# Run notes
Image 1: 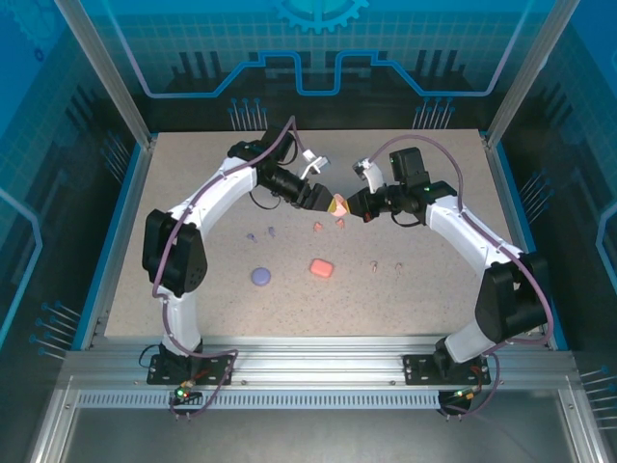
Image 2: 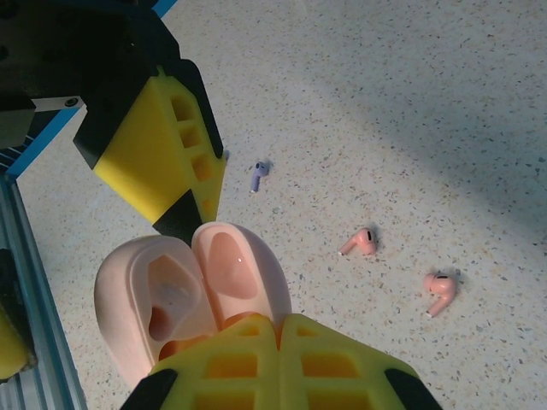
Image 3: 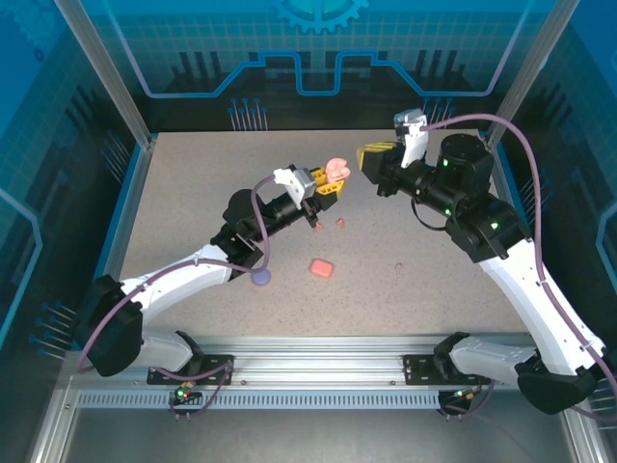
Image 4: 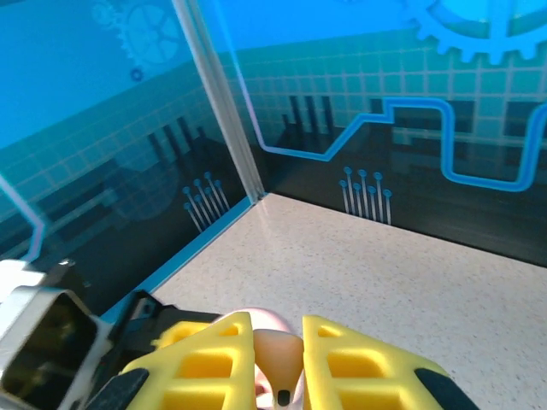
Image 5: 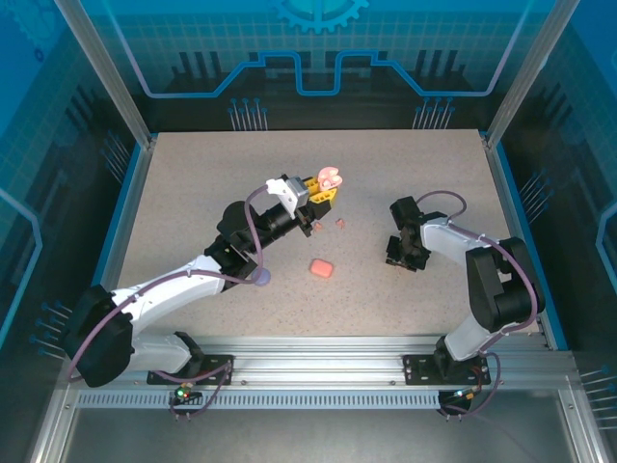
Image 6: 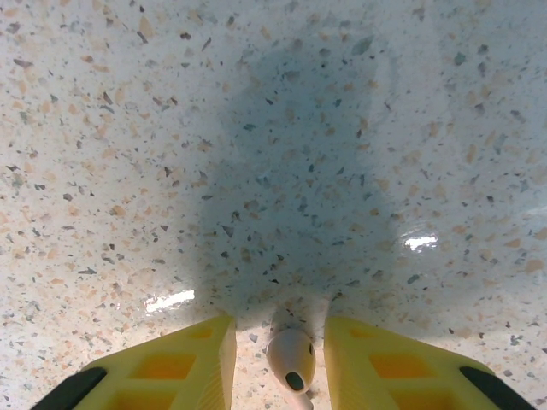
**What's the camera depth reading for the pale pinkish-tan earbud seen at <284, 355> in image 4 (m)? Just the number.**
0.090

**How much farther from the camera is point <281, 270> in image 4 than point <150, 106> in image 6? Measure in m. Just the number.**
0.654

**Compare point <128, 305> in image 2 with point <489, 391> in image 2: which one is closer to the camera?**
point <128, 305> in image 2

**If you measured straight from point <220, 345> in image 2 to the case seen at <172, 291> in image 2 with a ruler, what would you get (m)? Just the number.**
0.023

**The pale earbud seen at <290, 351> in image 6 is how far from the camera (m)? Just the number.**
0.089

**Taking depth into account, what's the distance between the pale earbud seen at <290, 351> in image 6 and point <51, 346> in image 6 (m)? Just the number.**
0.078

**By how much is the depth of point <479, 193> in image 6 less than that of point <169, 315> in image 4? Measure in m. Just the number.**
0.109

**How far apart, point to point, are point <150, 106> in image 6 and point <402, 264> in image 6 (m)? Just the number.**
0.074

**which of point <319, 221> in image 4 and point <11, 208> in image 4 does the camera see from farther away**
point <319, 221> in image 4

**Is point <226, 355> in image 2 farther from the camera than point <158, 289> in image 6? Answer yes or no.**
no

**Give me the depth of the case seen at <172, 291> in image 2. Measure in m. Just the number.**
0.089

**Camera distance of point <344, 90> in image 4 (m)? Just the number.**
0.638

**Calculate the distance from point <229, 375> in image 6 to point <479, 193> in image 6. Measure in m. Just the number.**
0.076

